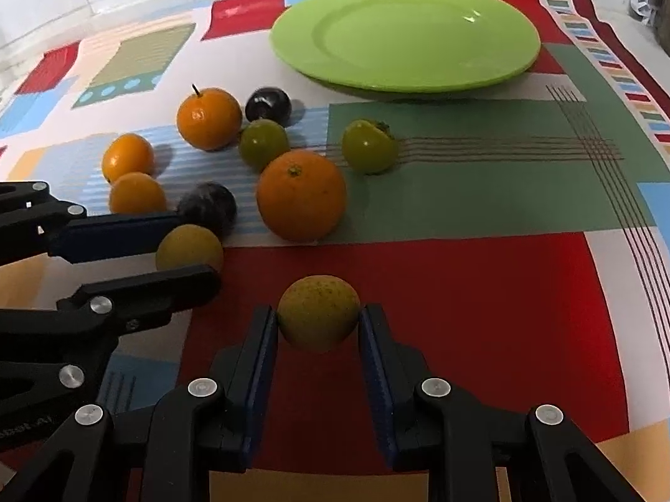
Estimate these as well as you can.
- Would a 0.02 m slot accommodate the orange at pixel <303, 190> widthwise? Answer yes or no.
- No.
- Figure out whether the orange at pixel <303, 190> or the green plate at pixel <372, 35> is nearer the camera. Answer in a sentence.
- Of the green plate at pixel <372, 35> and the orange at pixel <303, 190>, the lower depth value goes to the orange.
